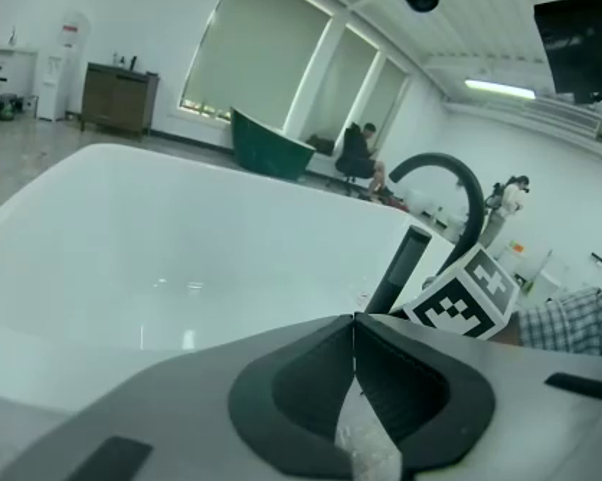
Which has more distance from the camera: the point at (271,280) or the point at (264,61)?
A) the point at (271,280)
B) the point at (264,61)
B

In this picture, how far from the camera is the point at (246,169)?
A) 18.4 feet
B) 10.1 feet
B

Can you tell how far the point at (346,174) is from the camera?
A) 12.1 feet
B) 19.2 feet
A

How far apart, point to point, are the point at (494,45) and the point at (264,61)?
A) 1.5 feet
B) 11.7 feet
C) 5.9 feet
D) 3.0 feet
B

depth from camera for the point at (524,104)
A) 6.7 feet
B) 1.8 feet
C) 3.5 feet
A

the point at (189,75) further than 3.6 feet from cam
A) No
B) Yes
B

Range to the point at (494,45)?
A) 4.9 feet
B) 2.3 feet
A

